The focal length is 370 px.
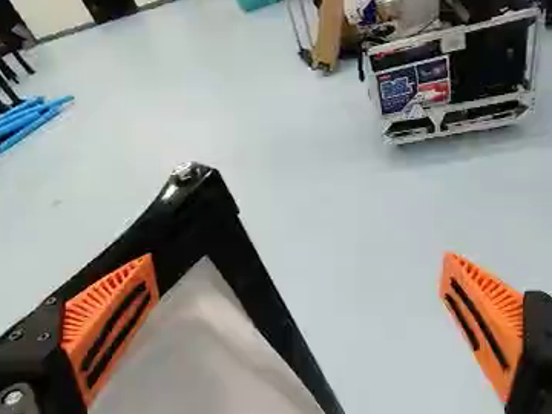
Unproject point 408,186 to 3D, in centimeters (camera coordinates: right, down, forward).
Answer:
(47.7, -7.6, 128.3)

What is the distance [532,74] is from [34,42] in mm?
8477

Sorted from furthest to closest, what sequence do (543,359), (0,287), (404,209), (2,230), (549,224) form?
1. (2,230)
2. (0,287)
3. (404,209)
4. (549,224)
5. (543,359)

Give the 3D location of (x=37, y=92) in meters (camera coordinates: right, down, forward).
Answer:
(-2.616, -1.267, 4.089)

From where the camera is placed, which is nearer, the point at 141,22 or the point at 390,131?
the point at 390,131

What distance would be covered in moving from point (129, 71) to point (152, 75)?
0.526 meters

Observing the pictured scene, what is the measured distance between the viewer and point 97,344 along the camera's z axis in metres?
0.138

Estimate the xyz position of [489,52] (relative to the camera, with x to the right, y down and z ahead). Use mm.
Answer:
(711, -513, 1138)

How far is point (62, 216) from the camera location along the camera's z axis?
1902 millimetres

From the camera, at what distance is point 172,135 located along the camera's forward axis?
2206mm

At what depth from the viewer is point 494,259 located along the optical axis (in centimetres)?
97.1

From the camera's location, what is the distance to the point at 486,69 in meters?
1.181

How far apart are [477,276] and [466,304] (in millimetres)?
13

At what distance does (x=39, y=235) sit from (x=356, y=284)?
1579 mm

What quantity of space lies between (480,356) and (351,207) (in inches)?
46.15

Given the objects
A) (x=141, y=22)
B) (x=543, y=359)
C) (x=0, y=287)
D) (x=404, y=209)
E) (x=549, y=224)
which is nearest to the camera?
(x=543, y=359)

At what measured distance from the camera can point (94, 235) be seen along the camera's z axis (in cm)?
168.5

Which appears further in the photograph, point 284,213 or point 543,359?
point 284,213

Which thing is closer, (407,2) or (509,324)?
(509,324)

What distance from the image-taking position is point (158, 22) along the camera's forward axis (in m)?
5.302

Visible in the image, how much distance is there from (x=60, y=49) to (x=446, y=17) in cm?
657.4

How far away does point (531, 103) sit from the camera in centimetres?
121.8

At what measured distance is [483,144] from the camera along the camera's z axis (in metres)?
1.304
